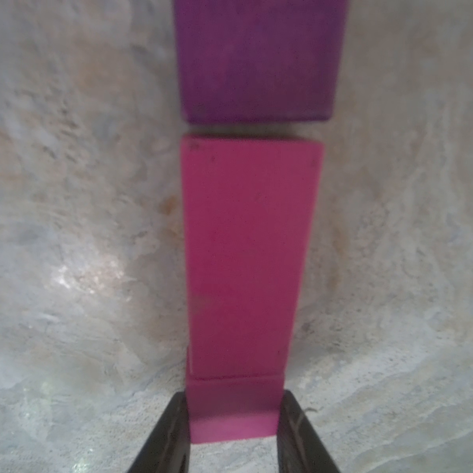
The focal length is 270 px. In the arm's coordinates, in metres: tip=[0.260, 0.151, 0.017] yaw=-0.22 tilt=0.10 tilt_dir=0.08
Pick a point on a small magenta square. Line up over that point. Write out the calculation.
Small magenta square: pixel (232, 414)
Spot straight below the gripper: (234, 399)
Offset right in the image ~ -0.002 m
Offset up in the image ~ 0.004 m
Image right, in the arm's axes = (cos(yaw), sin(yaw)) = (cos(-0.22), sin(-0.22)) = (0.976, -0.218)
Image up, in the arm's axes = (-sin(yaw), cos(yaw)) = (0.218, 0.976)
Move = offset right * image right + offset up * image up = -0.002 * (0.976, -0.218) + 0.004 * (0.218, 0.976) = (-0.001, 0.004) m
Target = tip + move = (0.260, 0.151) + (-0.001, 0.004) = (0.259, 0.155) m
Length of the move = sqrt((-0.001)**2 + 0.004**2) = 0.004 m
Lined up before moving (within 0.02 m)? 0.004 < 0.02, so yes
